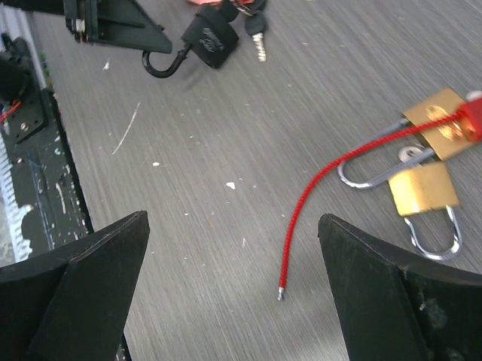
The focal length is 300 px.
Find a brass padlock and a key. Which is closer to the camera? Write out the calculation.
Brass padlock: at (422, 188), depth ≈ 25.5 cm
Key: at (254, 24), depth ≈ 36.3 cm
Depths: 25.5 < 36.3
Closer to the camera: brass padlock
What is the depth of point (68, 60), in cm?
47.0
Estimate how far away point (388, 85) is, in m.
0.30
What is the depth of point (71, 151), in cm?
42.6
